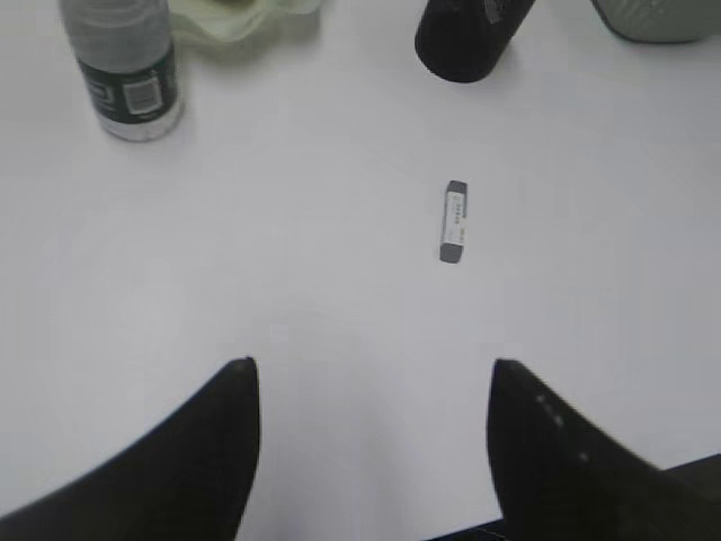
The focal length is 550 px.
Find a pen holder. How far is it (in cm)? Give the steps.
Pixel: (469, 40)
Edge pixels: (415, 41), (509, 41)
Size in pixels = 509 - 415 = 94 px
Physical size ≈ 8.0 cm
Depth = focal length · physical size / size in pixels = 550 · 8.0 / 94 = 46.8 cm
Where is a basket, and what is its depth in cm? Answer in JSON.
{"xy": [659, 18], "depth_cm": 51.2}
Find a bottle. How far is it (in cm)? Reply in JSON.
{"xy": [124, 61], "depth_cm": 32.4}
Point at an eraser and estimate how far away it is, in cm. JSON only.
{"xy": [454, 221], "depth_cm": 42.2}
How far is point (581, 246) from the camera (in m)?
0.448
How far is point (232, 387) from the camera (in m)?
0.102
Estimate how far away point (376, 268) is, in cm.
40.4
